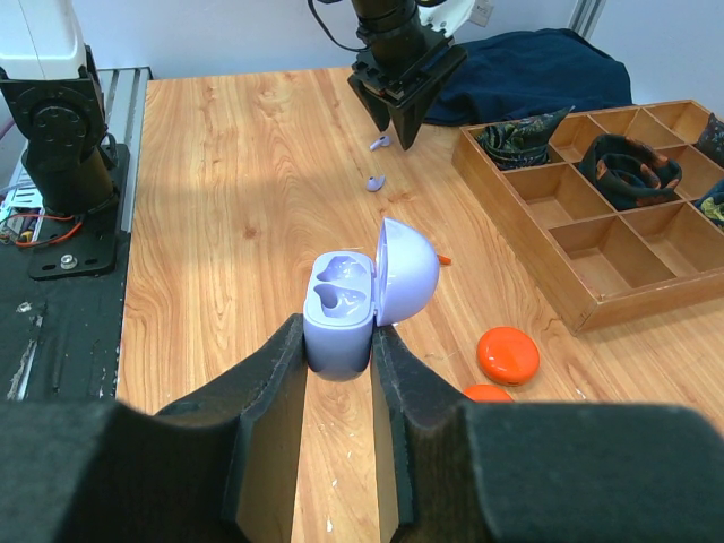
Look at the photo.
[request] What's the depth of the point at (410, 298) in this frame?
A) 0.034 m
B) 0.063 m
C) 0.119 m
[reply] C
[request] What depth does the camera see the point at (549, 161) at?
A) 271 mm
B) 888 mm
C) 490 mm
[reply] C
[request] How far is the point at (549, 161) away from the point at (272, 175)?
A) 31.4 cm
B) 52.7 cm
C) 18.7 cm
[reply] A
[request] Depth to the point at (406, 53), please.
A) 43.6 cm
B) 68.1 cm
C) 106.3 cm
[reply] A
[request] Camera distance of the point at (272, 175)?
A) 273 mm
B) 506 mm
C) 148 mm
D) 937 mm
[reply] B
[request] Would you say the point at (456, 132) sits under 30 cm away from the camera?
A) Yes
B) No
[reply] B
